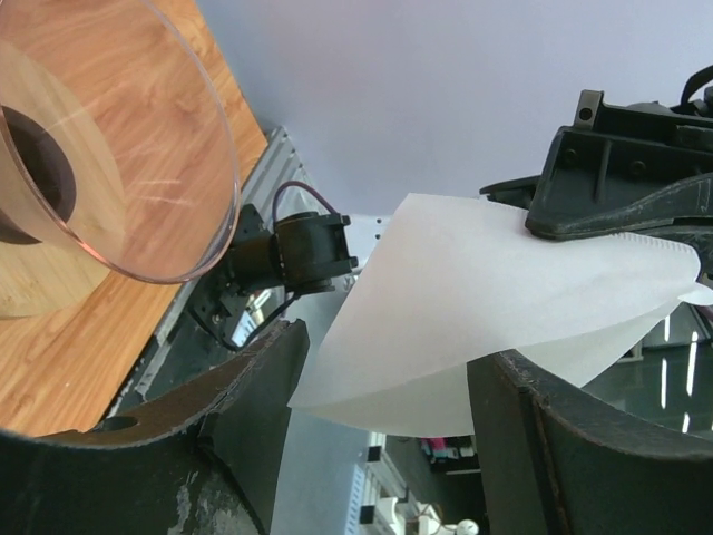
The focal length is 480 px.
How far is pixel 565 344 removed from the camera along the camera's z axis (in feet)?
0.449

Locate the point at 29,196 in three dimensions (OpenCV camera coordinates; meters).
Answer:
(-0.094, -0.020, 0.143)

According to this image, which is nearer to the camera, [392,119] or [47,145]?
[47,145]

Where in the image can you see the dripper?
[117, 146]

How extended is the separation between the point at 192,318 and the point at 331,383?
0.400 m

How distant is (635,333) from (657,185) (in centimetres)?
9.6

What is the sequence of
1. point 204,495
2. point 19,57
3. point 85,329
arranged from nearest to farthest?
point 204,495, point 19,57, point 85,329

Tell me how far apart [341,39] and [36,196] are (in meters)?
0.654

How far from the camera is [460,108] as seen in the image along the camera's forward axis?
29.65 inches

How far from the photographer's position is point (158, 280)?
18.7 centimetres

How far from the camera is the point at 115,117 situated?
0.819ft

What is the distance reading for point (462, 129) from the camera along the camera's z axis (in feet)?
2.550

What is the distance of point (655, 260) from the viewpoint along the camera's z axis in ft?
0.542

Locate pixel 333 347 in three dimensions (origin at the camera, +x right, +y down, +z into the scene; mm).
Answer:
(-7, 25, 151)

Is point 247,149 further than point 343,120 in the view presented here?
No

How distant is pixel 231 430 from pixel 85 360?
0.359 meters

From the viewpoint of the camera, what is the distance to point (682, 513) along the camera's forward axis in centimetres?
4.5

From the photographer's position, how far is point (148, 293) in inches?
18.21
